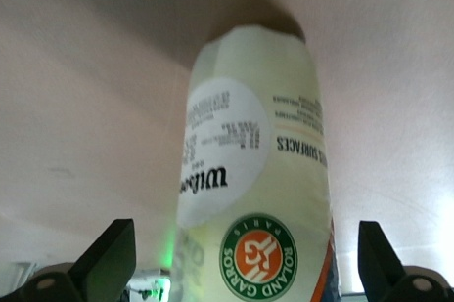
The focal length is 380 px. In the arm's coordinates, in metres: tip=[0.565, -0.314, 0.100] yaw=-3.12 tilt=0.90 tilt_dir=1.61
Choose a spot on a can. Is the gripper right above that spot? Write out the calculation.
Can: pixel (252, 222)
Going straight down, the gripper lands at: (246, 51)
Gap right in the image: about 0.005 m
Gap up in the image: about 0.024 m (measured parallel to the ground, though from here the point appears below the landing spot)
Image right, in the arm's axes = (cos(yaw), sin(yaw)) = (cos(-3.12), sin(-3.12)) = (-1.000, -0.022)
Image up, in the arm's axes = (-sin(yaw), cos(yaw)) = (0.022, -1.000)
Move = gap right * image right + gap up * image up = 0.005 * (-1.000, -0.022) + 0.024 * (0.022, -1.000) = (-0.004, -0.024) m
Target = tip + move = (0.565, -0.314) + (-0.004, -0.024) = (0.561, -0.338) m
Distance to move = sqrt((-0.004)^2 + (-0.024)^2) = 0.024 m
Lined up (within 0.02 m)? 0.024 >= 0.02, so no
